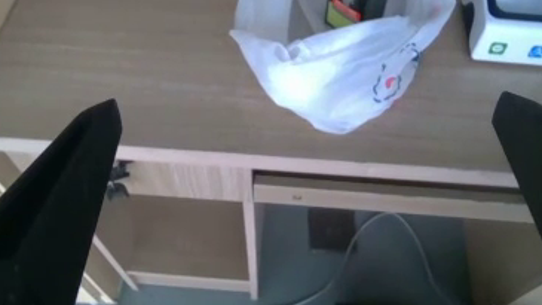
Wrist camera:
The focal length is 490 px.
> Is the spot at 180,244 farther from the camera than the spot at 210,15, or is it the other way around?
spot at 180,244
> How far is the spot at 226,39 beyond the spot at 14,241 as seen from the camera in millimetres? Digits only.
490
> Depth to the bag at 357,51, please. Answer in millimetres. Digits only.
434
